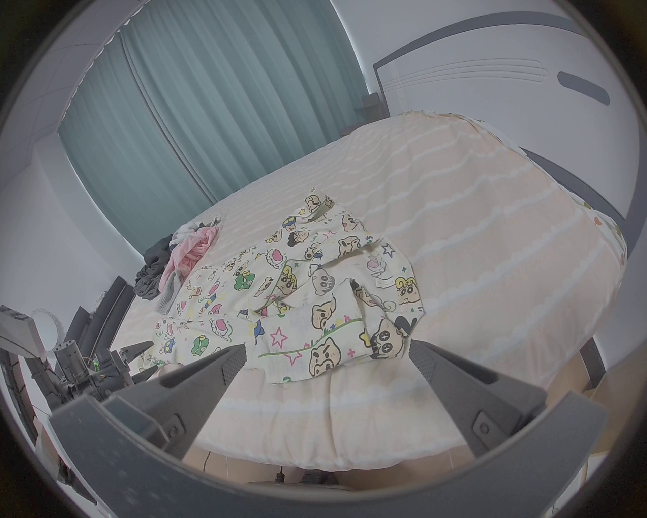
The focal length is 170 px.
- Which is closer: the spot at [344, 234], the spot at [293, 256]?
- The spot at [344, 234].
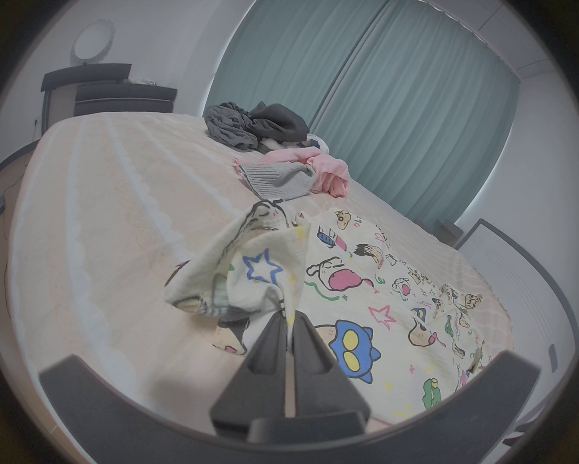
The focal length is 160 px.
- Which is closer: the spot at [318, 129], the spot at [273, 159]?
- The spot at [273, 159].
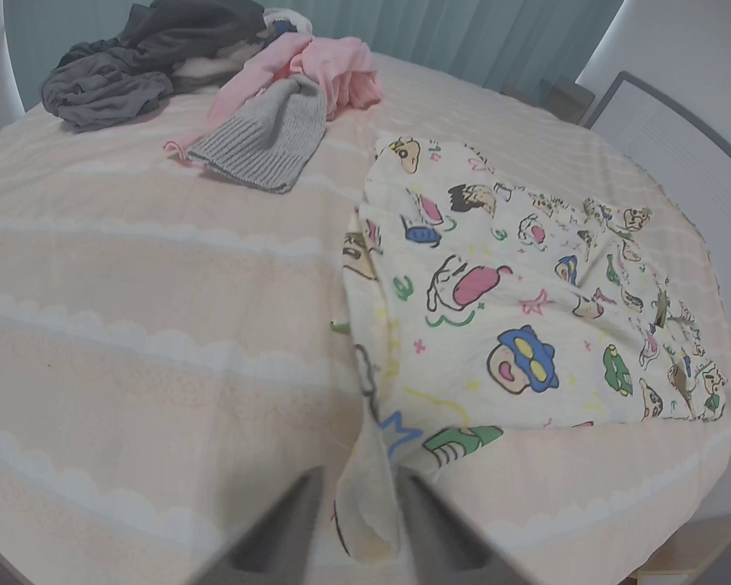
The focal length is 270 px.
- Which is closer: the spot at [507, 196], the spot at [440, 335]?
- The spot at [440, 335].
